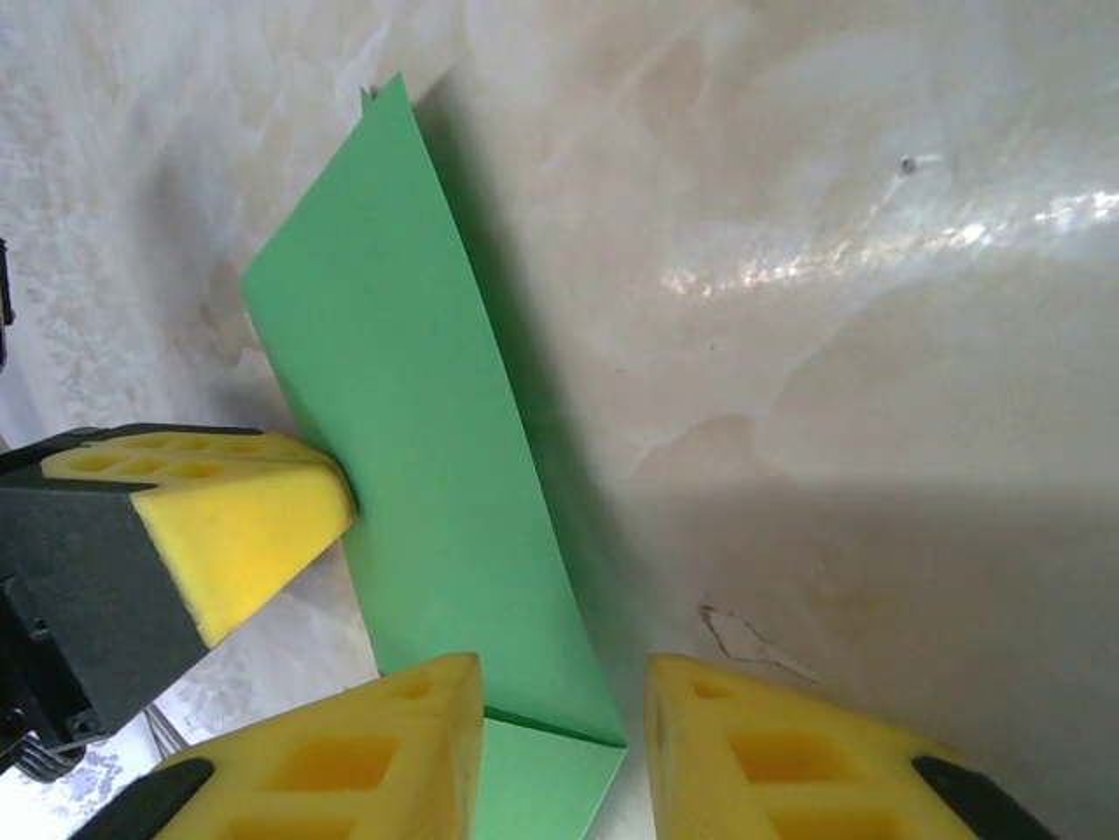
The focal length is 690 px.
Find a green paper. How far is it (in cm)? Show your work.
Location: (362, 298)
Edges: (319, 178), (545, 794)
Size in pixels = sqrt((545 - 319)^2 + (794 - 178)^2) = 656 px
Physical size ≈ 12.1 cm
Depth = focal length * physical size / size in pixels = 690 * 12.1 / 656 = 12.7 cm
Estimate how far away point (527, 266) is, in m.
0.098
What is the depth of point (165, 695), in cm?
53.3
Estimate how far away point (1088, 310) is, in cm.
5.4
